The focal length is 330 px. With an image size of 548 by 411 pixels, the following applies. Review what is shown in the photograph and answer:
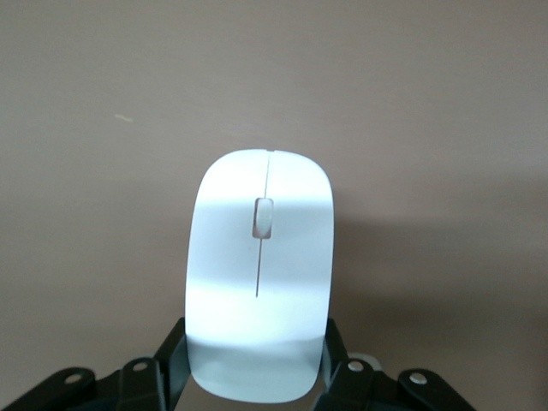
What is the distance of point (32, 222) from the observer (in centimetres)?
24.6

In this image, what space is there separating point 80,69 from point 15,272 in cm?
16.0

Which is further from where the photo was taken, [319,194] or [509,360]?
[509,360]

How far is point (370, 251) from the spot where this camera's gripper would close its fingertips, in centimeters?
11.4

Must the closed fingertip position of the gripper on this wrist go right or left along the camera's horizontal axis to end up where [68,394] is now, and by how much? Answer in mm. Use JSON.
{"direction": "left", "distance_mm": 52}

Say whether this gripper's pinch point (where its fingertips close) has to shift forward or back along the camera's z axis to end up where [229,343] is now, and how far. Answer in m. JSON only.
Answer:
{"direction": "back", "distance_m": 0.034}

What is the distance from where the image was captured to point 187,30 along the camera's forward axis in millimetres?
228

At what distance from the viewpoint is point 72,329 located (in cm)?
25.4

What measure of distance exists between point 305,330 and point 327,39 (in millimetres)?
191

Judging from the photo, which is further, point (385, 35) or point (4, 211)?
point (4, 211)

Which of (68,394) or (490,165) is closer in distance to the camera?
(68,394)

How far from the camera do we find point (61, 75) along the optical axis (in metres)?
0.234

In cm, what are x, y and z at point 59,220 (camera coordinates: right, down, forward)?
(-16.2, 0.8, 24.5)

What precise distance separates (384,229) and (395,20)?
0.468 ft

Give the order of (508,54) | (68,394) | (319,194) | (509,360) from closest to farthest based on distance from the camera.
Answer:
1. (68,394)
2. (319,194)
3. (508,54)
4. (509,360)

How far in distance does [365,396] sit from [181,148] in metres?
0.194

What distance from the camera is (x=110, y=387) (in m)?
0.110

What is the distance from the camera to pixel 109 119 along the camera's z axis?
23.6cm

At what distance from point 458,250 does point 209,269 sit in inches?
7.56

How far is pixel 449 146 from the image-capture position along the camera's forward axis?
23.1cm

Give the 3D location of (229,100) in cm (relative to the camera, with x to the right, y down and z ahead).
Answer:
(-3.3, -7.6, 23.2)

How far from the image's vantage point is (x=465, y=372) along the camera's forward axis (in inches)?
9.67

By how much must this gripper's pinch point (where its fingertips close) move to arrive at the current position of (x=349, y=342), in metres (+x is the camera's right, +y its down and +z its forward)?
(0.065, 0.038, 0.084)

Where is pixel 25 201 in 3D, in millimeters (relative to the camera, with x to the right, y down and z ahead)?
(-187, -6, 244)

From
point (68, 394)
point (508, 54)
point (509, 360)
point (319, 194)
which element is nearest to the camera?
point (68, 394)

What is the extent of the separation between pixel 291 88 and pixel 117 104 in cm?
12.4

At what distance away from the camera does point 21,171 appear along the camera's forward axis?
242mm
